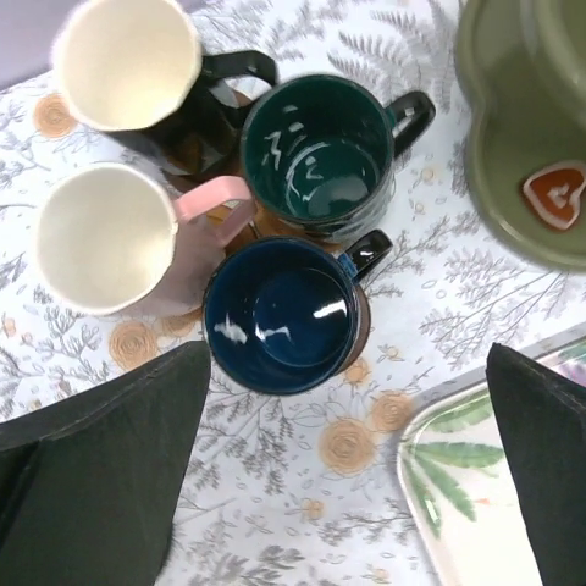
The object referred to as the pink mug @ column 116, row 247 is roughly eleven centimetres long.
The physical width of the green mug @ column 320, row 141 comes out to nine centimetres.
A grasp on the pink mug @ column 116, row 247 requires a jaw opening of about eight centimetres.
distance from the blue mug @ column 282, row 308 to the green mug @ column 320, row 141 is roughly twelve centimetres
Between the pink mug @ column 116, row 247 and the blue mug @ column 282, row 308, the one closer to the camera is the pink mug.
